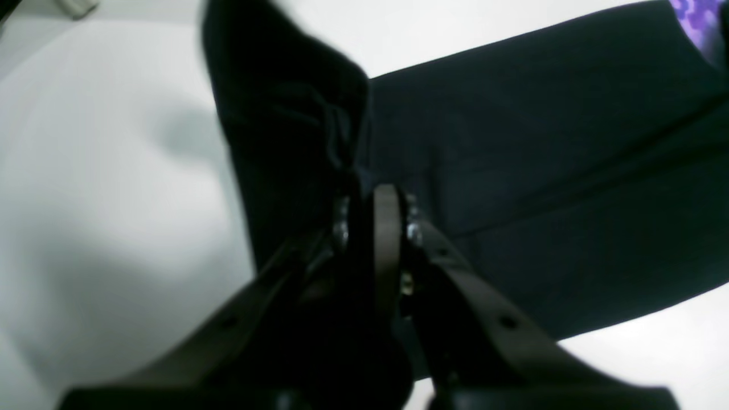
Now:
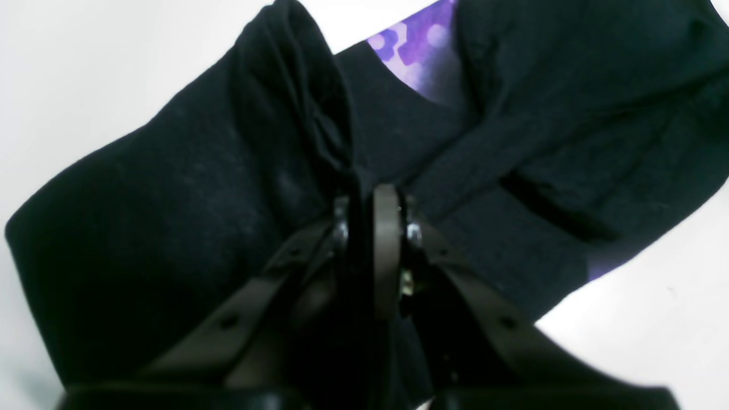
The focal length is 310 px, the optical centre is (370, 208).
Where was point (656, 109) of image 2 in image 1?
out of view
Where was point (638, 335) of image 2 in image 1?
out of view
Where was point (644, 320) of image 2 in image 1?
out of view
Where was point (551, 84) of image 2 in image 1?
out of view
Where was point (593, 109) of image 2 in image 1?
out of view
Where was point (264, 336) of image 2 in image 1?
on the gripper
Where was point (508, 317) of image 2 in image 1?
on the gripper
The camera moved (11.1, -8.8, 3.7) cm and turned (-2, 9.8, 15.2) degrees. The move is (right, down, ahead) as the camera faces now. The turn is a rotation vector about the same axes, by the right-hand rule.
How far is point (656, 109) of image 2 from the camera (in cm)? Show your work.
In image 1: out of view, so can't triangulate
Estimated depth: about 15.2 cm
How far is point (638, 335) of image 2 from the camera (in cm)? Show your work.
In image 1: out of view, so can't triangulate
Estimated depth: about 15.5 cm
